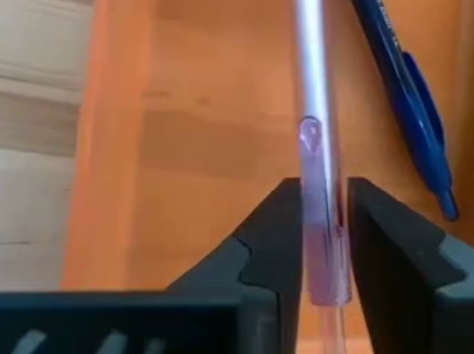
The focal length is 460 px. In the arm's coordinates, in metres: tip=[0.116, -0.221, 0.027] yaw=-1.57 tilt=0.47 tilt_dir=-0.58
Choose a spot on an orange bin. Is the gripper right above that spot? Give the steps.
Orange bin: pixel (159, 76)
Spot straight below the gripper: (330, 195)
Gap right in the image ≈ -0.040 m
Gap up in the image ≈ 0.031 m
Image right, in the arm's axes = (cos(yaw), sin(yaw)) = (cos(-1.57), sin(-1.57)) = (0.001, -1.000)
Image up, in the arm's axes = (-sin(yaw), cos(yaw)) = (1.000, 0.001)
Move = gap right × image right + gap up × image up = -0.040 × (0.001, -1.000) + 0.031 × (1.000, 0.001) = (0.031, 0.040) m
New position = tip + move = (0.116, -0.221) + (0.031, 0.040) = (0.147, -0.181) m
Distance to move = √(0.031² + 0.040²) = 0.051 m
Lined up (within 0.02 m)? 0.051 ≥ 0.02, so no
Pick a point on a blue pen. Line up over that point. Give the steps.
Blue pen: pixel (387, 48)
Spot straight below the gripper: (330, 195)
Gap right in the image ≈ 0.031 m
Gap up in the image ≈ 0.042 m
Image right, in the arm's axes = (cos(yaw), sin(yaw)) = (cos(-1.57), sin(-1.57)) = (0.001, -1.000)
Image up, in the arm's axes = (-sin(yaw), cos(yaw)) = (1.000, 0.001)
Move = gap right × image right + gap up × image up = 0.031 × (0.001, -1.000) + 0.042 × (1.000, 0.001) = (0.042, -0.031) m
New position = tip + move = (0.116, -0.221) + (0.042, -0.031) = (0.158, -0.252) m
Distance to move = √(0.042² + (-0.031)²) = 0.052 m
Lined up already (within 0.02 m)? 0.052 ≥ 0.02, so no
